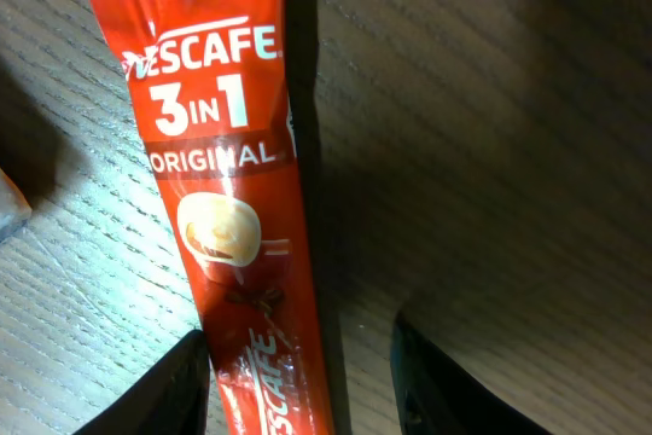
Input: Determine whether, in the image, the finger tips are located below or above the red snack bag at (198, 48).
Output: Below.
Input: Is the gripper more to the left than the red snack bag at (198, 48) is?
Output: No.
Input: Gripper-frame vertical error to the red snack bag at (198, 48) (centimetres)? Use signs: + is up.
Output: 6.9
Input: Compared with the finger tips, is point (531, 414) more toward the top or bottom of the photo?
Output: Bottom.
